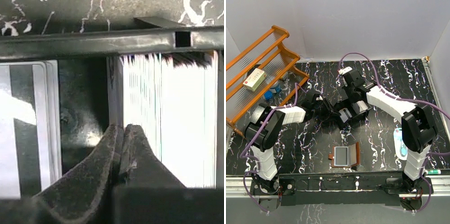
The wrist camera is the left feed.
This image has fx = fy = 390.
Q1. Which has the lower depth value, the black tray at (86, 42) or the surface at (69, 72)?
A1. The black tray at (86, 42)

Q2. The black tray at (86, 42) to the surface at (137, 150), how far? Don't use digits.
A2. Seven centimetres

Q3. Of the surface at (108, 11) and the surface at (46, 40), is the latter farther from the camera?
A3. Nope

